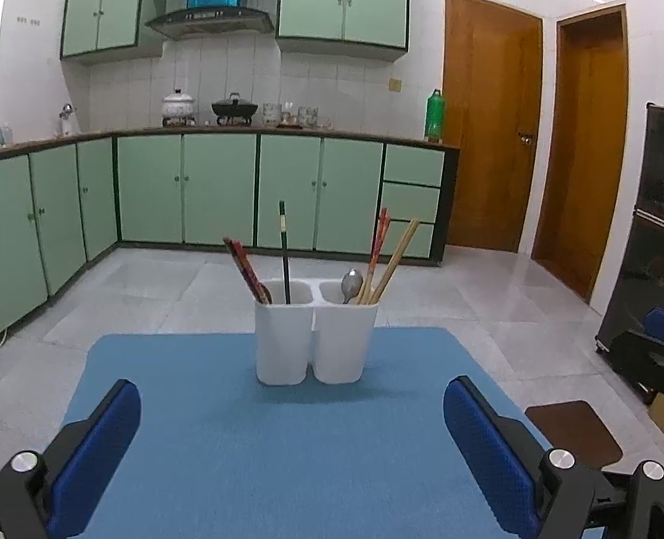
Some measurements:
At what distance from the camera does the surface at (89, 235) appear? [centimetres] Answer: That's 178.9 centimetres.
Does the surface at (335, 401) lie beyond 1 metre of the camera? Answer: No
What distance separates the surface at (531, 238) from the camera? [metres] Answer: About 2.790 metres from the camera.
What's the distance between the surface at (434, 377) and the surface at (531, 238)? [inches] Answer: Looks like 108.4 inches.
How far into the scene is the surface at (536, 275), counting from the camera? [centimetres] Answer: Approximately 247.8 centimetres.
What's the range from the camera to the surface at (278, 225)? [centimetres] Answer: It's about 223.5 centimetres away.
